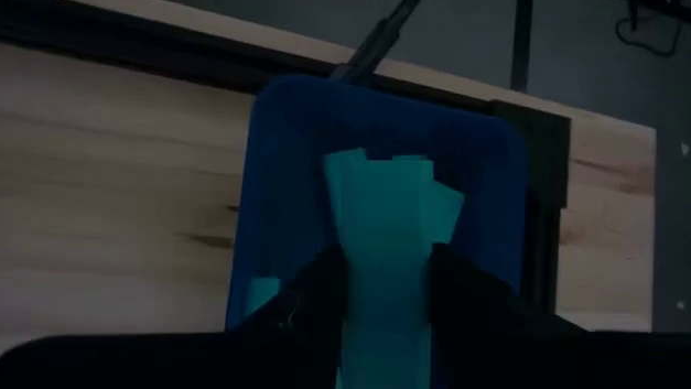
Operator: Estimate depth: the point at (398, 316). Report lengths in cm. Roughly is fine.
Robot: 9 centimetres
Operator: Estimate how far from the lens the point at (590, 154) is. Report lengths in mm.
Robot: 271 millimetres
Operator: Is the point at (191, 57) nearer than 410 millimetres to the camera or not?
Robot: yep
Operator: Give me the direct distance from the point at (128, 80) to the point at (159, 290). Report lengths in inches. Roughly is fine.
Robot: 4 inches
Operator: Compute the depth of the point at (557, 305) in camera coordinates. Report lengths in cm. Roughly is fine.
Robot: 25 centimetres
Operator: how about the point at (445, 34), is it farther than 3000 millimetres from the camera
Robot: nope
